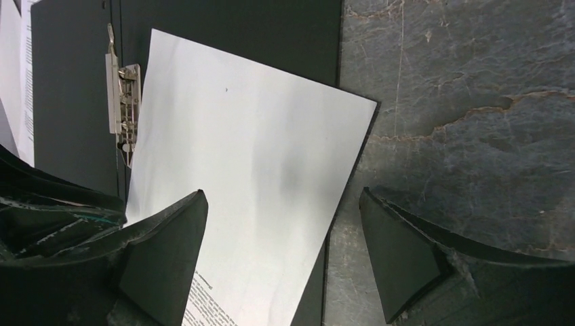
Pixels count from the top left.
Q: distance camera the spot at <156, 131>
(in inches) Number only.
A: 10.3
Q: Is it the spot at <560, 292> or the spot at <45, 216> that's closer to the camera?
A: spot at <560, 292>
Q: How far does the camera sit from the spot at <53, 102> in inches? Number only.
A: 15.9
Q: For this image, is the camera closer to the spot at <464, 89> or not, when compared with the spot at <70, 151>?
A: Yes.
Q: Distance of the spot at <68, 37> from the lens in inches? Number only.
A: 14.0
